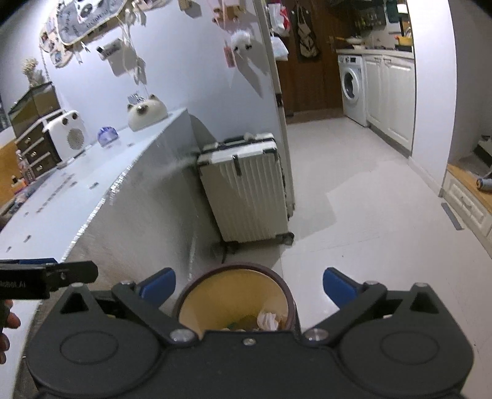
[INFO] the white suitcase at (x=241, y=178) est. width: 339mm
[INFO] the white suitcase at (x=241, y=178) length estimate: 518mm
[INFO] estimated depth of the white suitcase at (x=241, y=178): 944mm
